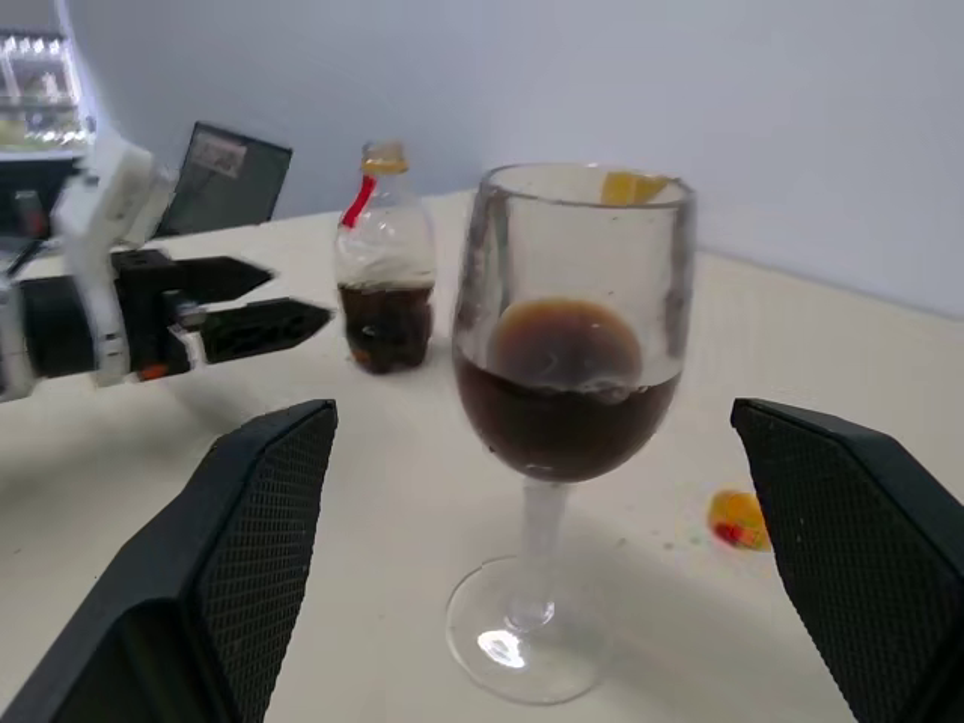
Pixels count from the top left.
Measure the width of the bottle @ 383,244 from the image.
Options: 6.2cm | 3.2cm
6.2cm
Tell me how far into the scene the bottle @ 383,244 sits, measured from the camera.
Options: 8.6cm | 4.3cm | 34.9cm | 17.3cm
34.9cm
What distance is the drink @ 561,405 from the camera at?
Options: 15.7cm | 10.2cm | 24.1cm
15.7cm
